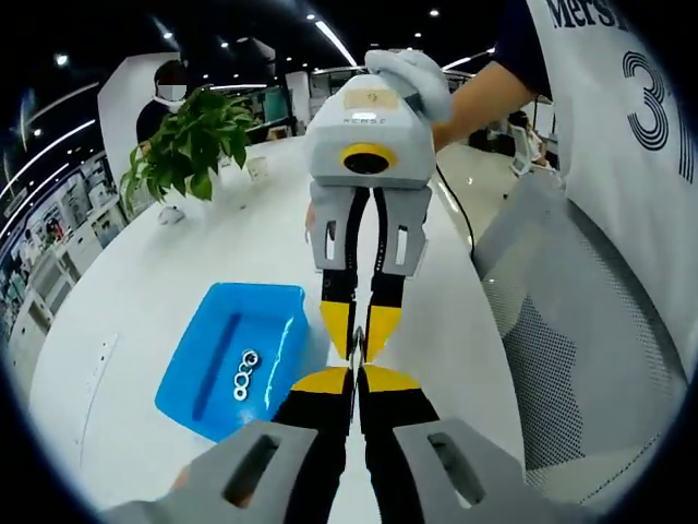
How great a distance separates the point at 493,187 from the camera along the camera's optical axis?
8.203 feet

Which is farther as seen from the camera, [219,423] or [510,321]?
[510,321]

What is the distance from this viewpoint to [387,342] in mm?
234

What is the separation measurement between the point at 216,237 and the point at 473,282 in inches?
19.41

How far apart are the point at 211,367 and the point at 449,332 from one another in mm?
274

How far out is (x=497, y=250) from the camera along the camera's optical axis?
0.974 feet

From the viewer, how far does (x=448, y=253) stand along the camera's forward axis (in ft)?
1.12

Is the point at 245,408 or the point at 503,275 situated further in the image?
the point at 503,275

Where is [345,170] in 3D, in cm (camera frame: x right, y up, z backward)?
(-0.5, 5.1, -12.0)

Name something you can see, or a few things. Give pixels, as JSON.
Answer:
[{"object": "tweezers", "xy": [357, 352]}, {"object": "mesh chair", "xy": [567, 329]}]

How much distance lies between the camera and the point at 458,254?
1.105ft

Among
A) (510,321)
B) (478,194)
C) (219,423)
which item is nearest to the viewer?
(219,423)

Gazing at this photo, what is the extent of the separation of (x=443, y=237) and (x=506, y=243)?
116 millimetres

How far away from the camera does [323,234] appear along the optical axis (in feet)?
0.52

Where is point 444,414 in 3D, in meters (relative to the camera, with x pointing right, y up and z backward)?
(0.083, -0.137, -0.165)

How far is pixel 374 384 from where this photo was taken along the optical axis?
8.9 centimetres

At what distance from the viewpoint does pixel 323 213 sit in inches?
6.19
